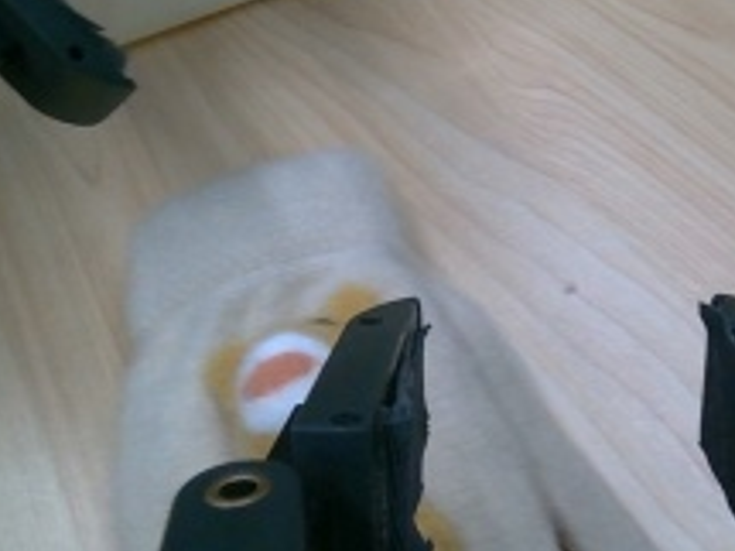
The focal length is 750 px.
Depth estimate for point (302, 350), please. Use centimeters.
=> ~15.6 centimeters
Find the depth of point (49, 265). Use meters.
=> ~0.263 meters
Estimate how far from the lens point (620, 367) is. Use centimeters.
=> ~20.3 centimeters
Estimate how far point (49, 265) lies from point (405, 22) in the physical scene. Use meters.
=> ~0.164 meters
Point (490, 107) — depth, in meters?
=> ~0.276 meters
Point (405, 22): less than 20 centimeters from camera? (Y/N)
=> N
